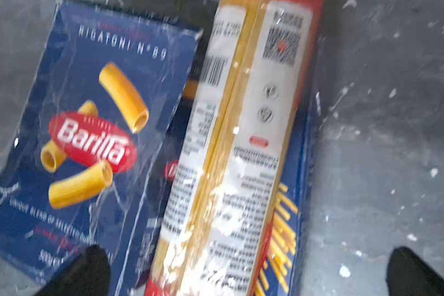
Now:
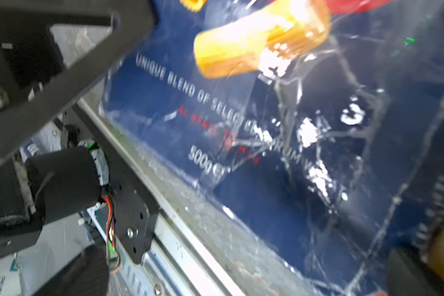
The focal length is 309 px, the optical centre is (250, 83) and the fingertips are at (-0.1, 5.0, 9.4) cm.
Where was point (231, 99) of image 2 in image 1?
[65, 219]
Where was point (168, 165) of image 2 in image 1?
[23, 267]
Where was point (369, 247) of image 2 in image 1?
[120, 276]
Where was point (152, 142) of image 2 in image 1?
[14, 254]
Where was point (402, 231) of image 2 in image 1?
[131, 265]
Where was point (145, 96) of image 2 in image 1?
[12, 224]
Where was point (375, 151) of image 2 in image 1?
[123, 232]
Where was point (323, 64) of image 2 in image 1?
[109, 195]
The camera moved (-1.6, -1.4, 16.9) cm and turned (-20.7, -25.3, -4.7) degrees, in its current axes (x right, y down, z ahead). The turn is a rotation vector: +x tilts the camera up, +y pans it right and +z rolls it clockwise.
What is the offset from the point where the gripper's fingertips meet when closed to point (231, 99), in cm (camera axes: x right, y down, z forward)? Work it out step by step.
Match in image 1: (65, 219)
Lens distortion: small, but non-square pixels can throw off triangulation
Estimated depth: about 12.4 cm
Right of the camera = (x - centre x) * depth / focal length = (231 - 250) * 12.4 / 309 = -0.8 cm
Down from the camera = (y - centre y) * depth / focal length = (99 - 83) * 12.4 / 309 = 0.6 cm
From the fingertips = (right, down, depth) - fingertips = (-0.8, 0.6, 12.4) - (-0.1, 5.0, 9.4) = (-0.7, -4.4, 3.0) cm
Between the fingers? no
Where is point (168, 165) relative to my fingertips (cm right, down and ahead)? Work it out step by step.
Match in image 1: (23, 267)
Lens distortion: small, but non-square pixels can throw off triangulation
Estimated depth: about 14.7 cm
Right of the camera: about -3.9 cm
Down from the camera: about 3.6 cm
From the fingertips = (right, down, depth) - fingertips = (-3.9, 3.6, 14.7) - (-0.1, 5.0, 9.4) = (-3.8, -1.4, 5.3) cm
Between the fingers? no
